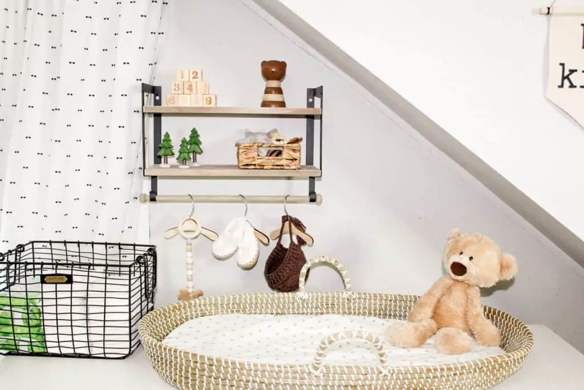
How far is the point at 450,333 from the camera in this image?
1588 millimetres

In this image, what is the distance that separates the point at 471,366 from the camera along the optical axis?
1.36m

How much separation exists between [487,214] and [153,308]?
3.98 ft

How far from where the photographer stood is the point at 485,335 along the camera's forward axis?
1624mm

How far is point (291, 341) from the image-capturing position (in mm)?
1688

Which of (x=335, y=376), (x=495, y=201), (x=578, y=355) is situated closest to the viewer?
(x=335, y=376)

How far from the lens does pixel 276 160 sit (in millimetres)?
1790

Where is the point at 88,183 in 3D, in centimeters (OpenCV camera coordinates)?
(-68, -4, 189)

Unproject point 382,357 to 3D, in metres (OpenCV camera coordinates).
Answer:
(0.21, 0.38, 1.32)

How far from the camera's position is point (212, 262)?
2045 millimetres

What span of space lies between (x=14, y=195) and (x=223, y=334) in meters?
0.86

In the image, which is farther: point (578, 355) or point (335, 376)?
point (578, 355)

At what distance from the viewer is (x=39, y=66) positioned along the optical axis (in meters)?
1.86

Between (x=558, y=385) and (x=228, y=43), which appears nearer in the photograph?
(x=558, y=385)

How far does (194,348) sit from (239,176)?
635mm

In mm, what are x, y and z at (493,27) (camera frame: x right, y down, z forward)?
(510, -424, 1440)

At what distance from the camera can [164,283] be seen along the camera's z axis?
6.70 ft

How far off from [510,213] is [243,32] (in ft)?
3.74

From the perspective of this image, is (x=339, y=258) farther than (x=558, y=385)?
Yes

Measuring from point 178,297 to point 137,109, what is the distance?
65 cm

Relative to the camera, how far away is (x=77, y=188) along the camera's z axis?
1896 mm

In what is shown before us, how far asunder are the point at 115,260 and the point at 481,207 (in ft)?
4.23

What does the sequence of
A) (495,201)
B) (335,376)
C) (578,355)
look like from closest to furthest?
(335,376) → (578,355) → (495,201)
